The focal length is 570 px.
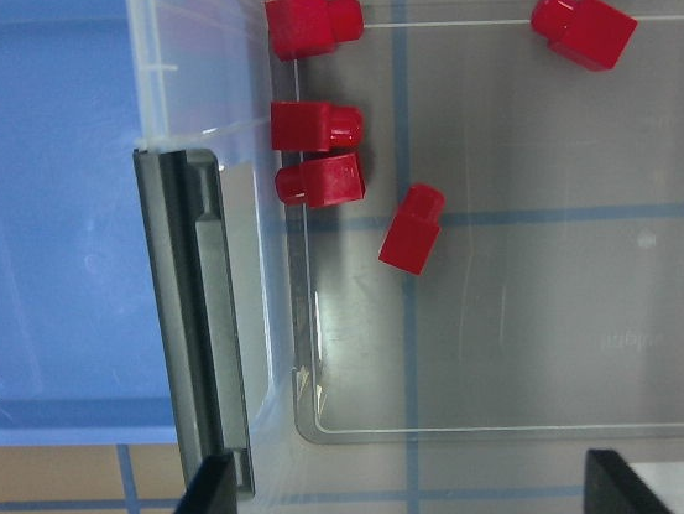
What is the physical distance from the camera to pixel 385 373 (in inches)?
17.46

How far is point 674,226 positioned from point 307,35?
0.941 ft

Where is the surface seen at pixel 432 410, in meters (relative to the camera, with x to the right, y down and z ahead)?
(0.071, 0.121, 0.450)

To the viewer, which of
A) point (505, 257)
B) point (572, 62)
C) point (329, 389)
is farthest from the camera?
point (329, 389)

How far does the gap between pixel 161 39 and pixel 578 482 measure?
442 mm

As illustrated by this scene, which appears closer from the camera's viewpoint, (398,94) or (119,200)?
(398,94)

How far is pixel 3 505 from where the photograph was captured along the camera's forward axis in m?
0.50

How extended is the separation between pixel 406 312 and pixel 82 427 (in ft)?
0.86

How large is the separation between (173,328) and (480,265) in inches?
9.51

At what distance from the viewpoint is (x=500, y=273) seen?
41.8 cm

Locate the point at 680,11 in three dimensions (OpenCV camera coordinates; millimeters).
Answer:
(220, -159, 364)

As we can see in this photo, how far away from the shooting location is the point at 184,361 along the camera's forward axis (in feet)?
0.84

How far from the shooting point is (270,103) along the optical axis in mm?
383

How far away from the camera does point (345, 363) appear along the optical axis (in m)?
0.44

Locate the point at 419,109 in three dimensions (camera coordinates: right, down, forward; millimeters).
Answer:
(53, -100, 390)

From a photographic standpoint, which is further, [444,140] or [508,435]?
[508,435]

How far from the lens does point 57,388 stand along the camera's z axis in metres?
0.46

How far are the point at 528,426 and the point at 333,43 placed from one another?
321mm

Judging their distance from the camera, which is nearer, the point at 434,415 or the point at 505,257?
the point at 505,257

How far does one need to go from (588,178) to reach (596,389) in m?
0.17

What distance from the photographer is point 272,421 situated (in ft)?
1.28

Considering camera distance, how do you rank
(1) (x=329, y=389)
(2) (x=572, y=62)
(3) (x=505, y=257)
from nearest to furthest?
(2) (x=572, y=62) → (3) (x=505, y=257) → (1) (x=329, y=389)

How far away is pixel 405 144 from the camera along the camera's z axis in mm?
396
